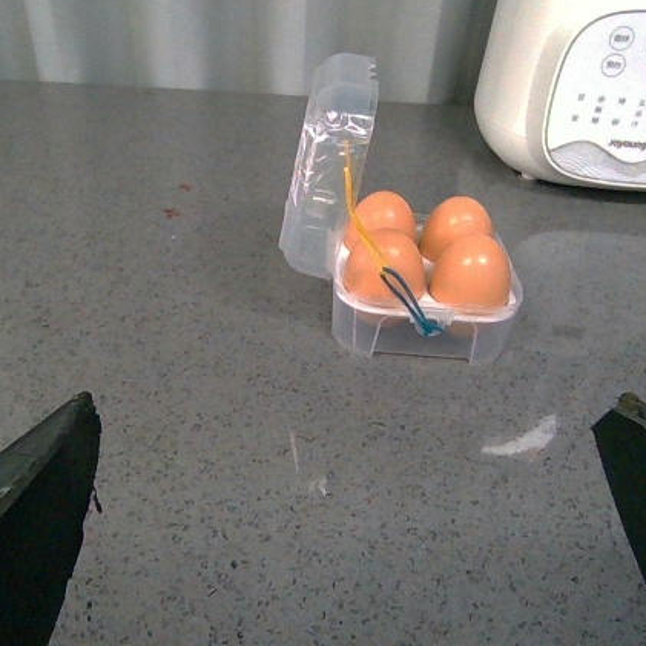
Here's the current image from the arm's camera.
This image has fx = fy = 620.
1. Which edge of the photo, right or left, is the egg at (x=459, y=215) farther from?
left
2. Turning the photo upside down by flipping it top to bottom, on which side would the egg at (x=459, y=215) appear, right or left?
right
